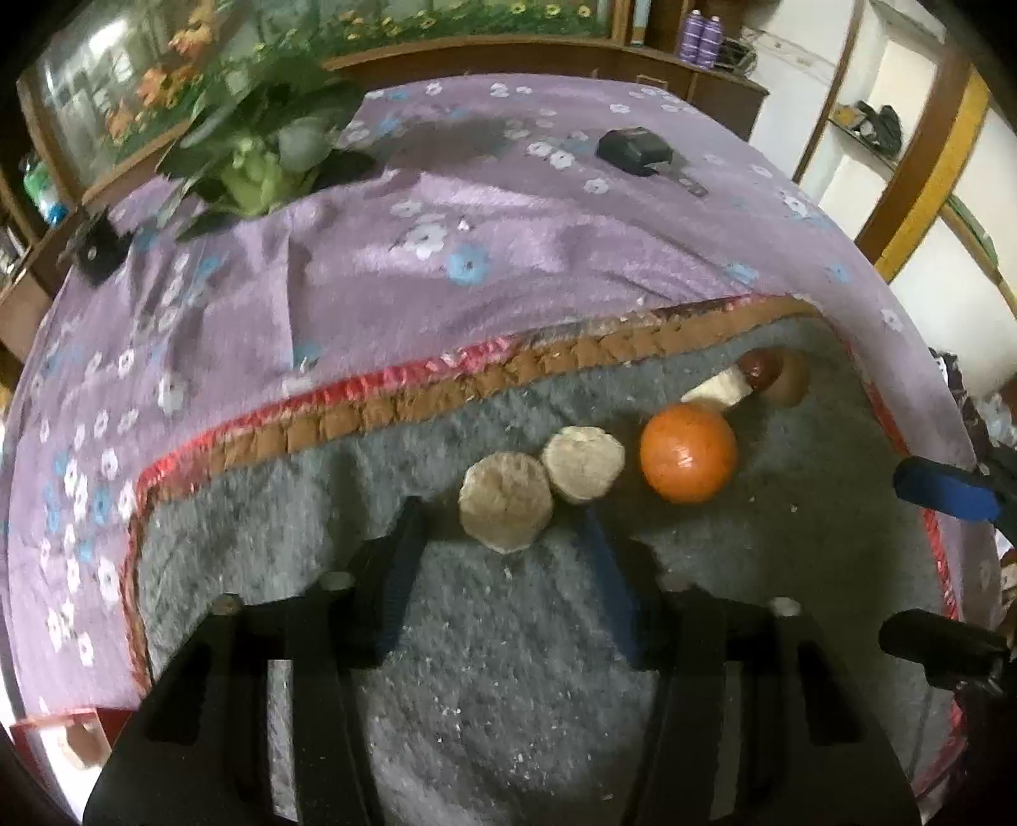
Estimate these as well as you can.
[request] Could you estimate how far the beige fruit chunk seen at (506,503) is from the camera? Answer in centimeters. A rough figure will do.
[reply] 11 centimeters
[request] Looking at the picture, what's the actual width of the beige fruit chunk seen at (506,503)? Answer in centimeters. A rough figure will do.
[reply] 3 centimeters
